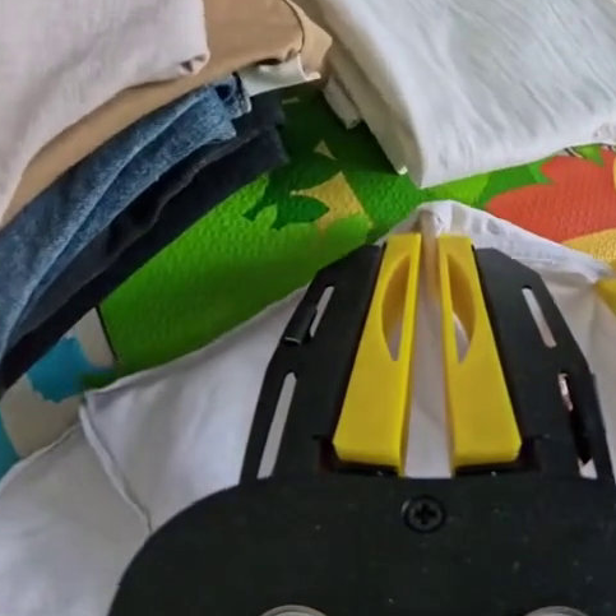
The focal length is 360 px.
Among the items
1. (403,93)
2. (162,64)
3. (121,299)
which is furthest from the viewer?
(121,299)

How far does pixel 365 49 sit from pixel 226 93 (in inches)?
4.35

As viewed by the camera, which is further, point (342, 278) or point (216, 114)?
point (216, 114)

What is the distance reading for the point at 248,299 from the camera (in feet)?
0.829

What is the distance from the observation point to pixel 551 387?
6.3 cm

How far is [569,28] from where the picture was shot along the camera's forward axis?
0.255 metres

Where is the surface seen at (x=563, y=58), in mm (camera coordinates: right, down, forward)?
(251, -259, 242)

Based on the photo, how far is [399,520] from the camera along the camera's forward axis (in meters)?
0.052

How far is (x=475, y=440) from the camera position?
2.46 inches

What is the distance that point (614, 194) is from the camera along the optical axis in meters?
0.287

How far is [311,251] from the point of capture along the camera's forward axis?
0.260m

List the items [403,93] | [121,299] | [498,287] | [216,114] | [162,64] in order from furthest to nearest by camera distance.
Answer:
[121,299]
[403,93]
[216,114]
[162,64]
[498,287]

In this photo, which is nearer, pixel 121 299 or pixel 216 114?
pixel 216 114

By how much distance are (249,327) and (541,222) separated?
269 millimetres

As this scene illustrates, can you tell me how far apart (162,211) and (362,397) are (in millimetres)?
198

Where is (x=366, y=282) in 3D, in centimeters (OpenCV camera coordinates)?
(1.6, -0.7, 9.9)

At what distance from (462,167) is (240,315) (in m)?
0.184

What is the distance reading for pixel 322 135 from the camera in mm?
277

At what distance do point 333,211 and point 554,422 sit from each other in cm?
23.2

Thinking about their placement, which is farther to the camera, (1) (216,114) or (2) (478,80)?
(2) (478,80)

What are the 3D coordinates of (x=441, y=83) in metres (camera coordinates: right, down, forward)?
(0.091, -0.166, 0.217)

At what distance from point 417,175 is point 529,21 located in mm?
273

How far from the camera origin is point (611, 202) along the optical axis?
28.4 cm
